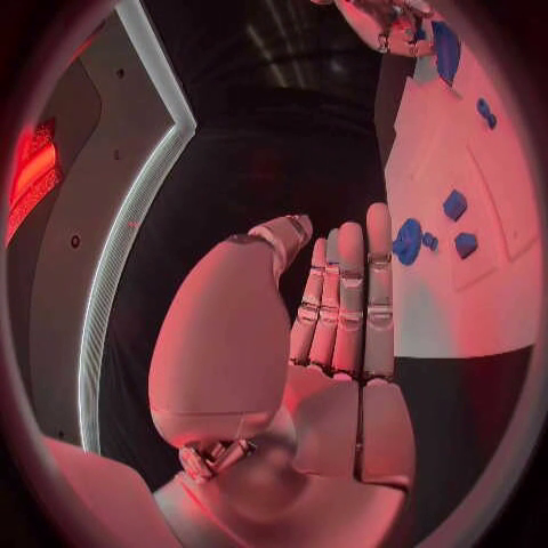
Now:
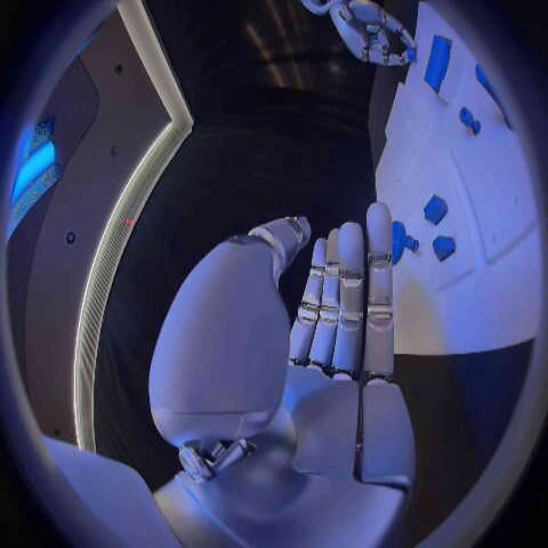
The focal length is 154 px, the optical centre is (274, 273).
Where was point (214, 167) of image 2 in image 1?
[218, 168]
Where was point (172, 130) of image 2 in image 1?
[176, 133]
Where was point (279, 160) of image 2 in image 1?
[283, 160]
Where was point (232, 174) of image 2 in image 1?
[236, 175]
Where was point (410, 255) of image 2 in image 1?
[427, 253]
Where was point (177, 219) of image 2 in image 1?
[181, 222]
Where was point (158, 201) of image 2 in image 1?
[162, 204]
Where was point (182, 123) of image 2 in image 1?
[185, 126]
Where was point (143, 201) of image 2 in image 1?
[147, 204]
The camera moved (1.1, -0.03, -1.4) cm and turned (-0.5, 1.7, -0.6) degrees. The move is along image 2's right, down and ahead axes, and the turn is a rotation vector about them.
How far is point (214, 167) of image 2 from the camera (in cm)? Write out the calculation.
Same point in image 1: (218, 168)
Lens distortion: too large to triangulate
Depth by eye ≈ 106.1 cm
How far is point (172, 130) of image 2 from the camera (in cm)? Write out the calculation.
Same point in image 1: (176, 133)
Lens distortion: too large to triangulate
Depth by eye ≈ 123.8 cm
